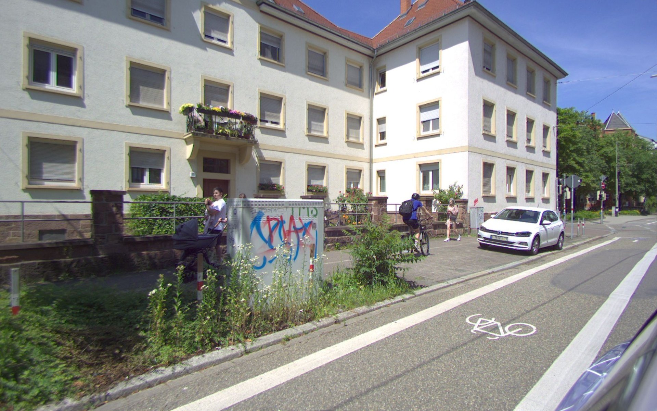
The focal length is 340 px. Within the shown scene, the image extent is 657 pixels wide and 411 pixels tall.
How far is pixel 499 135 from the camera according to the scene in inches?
697

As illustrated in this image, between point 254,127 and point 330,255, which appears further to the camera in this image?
point 254,127

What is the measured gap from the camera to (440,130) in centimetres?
1688

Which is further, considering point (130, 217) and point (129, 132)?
point (129, 132)

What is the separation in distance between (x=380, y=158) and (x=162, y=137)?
1176 centimetres

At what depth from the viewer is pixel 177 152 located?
525 inches

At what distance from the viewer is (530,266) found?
8.72m

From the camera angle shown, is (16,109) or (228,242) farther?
(16,109)

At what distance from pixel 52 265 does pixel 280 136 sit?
37.2 feet

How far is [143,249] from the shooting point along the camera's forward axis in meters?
7.14

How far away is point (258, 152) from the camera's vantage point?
15.5 meters

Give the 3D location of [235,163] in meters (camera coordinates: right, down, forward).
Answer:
(-3.87, -1.60, 14.85)

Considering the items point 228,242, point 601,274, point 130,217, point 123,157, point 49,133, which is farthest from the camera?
point 123,157

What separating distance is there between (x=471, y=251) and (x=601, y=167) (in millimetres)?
47836

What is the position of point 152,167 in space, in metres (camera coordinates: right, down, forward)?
(-6.52, -1.23, 12.89)

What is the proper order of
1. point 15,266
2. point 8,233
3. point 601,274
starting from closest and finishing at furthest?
1. point 15,266
2. point 601,274
3. point 8,233

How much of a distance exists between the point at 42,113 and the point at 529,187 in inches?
935

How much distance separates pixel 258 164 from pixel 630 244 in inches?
617

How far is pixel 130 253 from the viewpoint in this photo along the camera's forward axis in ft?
22.7

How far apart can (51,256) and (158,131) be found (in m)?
7.68

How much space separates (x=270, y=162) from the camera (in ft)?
52.9

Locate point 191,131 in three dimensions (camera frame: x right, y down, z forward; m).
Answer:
(-4.97, -2.52, 12.74)

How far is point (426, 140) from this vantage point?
17523 millimetres
